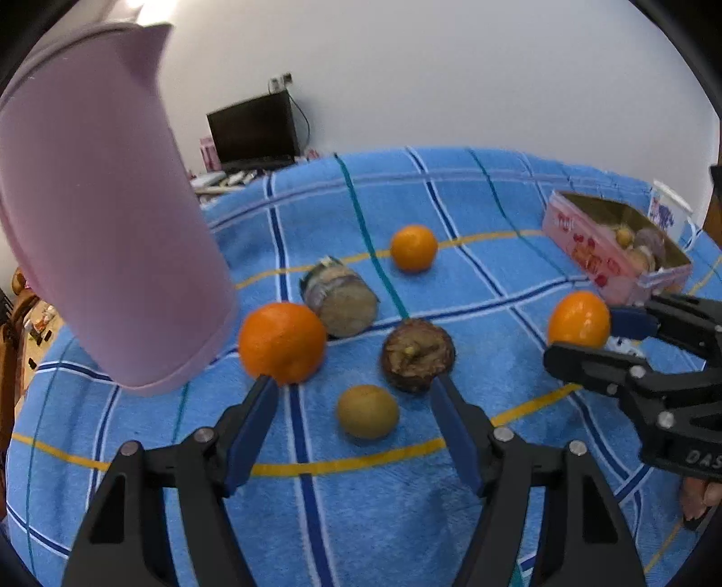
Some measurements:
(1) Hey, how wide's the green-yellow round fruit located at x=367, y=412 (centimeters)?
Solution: approx. 2.9 cm
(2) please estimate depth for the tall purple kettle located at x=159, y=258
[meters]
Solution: approx. 0.124 m
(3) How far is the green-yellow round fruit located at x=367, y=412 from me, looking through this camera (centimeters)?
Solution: approx. 11.6 cm
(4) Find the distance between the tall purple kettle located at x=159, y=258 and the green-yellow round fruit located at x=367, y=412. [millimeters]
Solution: approx. 136 mm
